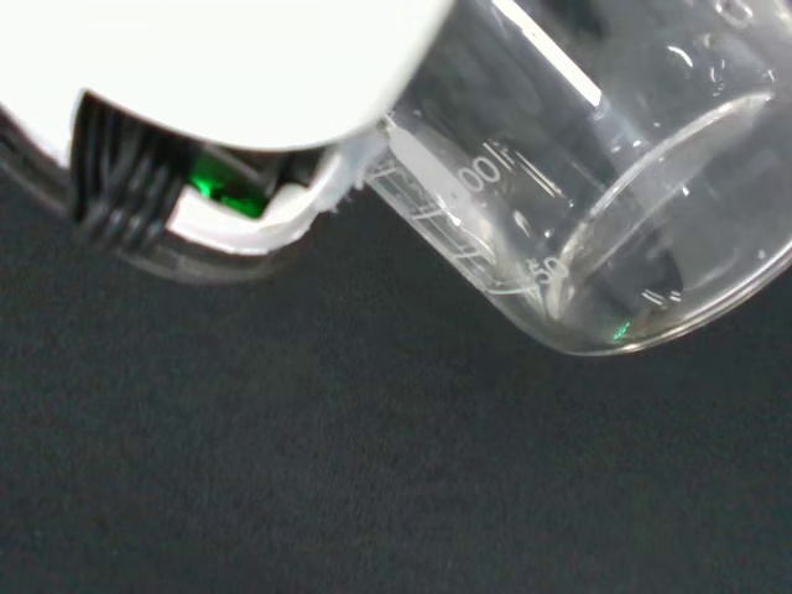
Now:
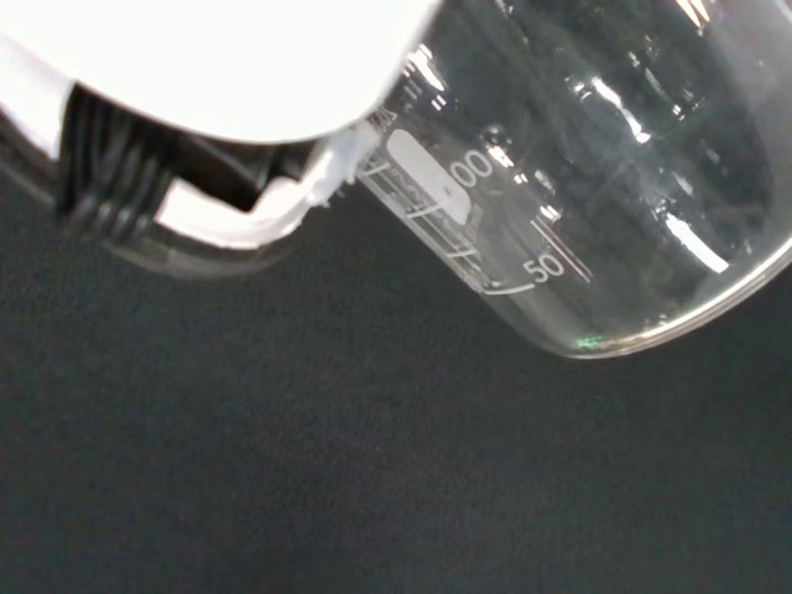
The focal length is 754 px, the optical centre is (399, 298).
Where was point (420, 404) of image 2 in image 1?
[497, 509]
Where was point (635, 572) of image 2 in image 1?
out of view
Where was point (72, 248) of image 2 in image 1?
[119, 326]
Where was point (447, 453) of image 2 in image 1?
[537, 575]
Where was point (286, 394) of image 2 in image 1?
[339, 491]
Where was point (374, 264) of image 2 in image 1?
[431, 340]
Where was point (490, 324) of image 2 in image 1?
[576, 412]
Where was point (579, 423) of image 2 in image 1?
[708, 544]
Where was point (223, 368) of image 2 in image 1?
[269, 458]
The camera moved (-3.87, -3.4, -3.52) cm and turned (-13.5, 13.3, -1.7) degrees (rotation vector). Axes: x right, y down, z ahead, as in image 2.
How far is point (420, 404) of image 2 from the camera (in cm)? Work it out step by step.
Match in image 1: (497, 509)
Lens distortion: small
Corrected for the turn = (497, 509) rotated by (13.5, -13.3, 1.7) degrees = (317, 325)
Shift in x = 317 - 420 = -103 px
Pixels from centre = 317 - 399 = -82 px
Depth = (focal length · move right - pixels from centre · move ahead) / shift = (754 · (-3.87) - (-82) · (-3.52)) / (-103) = (-2917.98 - 288.64) / (-103) = -3206.62 / (-103) = 31.1 cm
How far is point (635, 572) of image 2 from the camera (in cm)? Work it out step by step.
Match in image 1: out of view, so can't triangulate
Depth ≈ 36.8 cm
